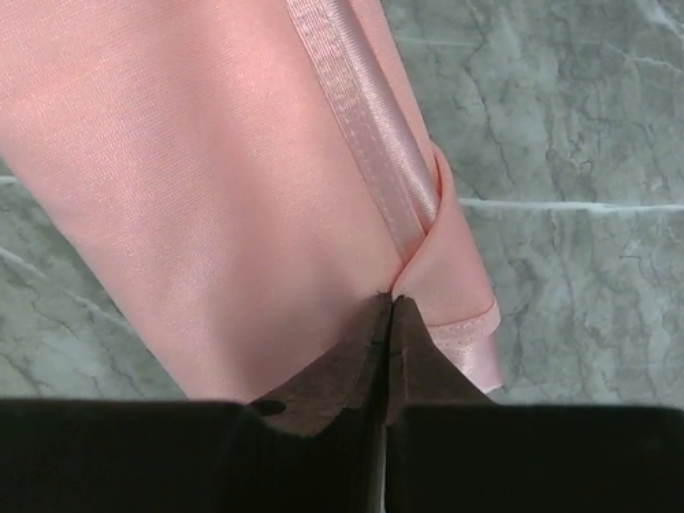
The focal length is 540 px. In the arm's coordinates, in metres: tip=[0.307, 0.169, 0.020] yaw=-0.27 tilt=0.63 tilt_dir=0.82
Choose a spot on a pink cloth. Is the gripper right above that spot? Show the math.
Pink cloth: at (147, 81)
Spot straight below the gripper: (382, 295)
Error right in the picture: about -0.053 m
Error up in the picture: about 0.062 m
Picture right, in the arm's axes = (cos(yaw), sin(yaw)) = (cos(-0.27), sin(-0.27)) = (0.964, -0.267)
Picture up, in the arm's axes = (-sin(yaw), cos(yaw)) = (0.267, 0.964)
Move = error right * picture right + error up * picture up = -0.053 * (0.964, -0.267) + 0.062 * (0.267, 0.964) = (-0.035, 0.074) m
Goal = tip + move = (0.307, 0.169) + (-0.035, 0.074) = (0.272, 0.243) m
Distance to move = sqrt((-0.035)^2 + 0.074^2) = 0.082 m
Lined up (within 0.02 m)? 0.082 >= 0.02, so no
